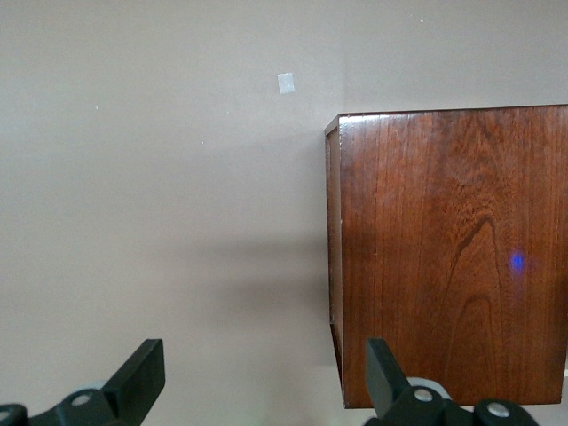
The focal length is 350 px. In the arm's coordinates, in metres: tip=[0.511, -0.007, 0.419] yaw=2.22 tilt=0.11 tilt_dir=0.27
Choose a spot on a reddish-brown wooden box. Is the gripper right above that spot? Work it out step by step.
Reddish-brown wooden box: pixel (448, 244)
Spot straight below the gripper: (291, 205)
Error right in the picture ≈ 0.177 m
Error up in the picture ≈ -0.011 m
Picture right, in the arm's axes = (cos(yaw), sin(yaw)) = (cos(2.22), sin(2.22)) = (-0.605, 0.797)
Picture up, in the arm's axes = (-sin(yaw), cos(yaw)) = (-0.797, -0.605)
Move = error right × picture right + error up × picture up = 0.177 × (-0.605, 0.797) + (-0.011) × (-0.797, -0.605) = (-0.098, 0.148) m
Target = tip + move = (0.511, -0.007) + (-0.098, 0.148) = (0.413, 0.141) m
Length of the move = √((-0.098)² + 0.148²) = 0.178 m
Lined up (within 0.02 m)? 0.178 ≥ 0.02, so no
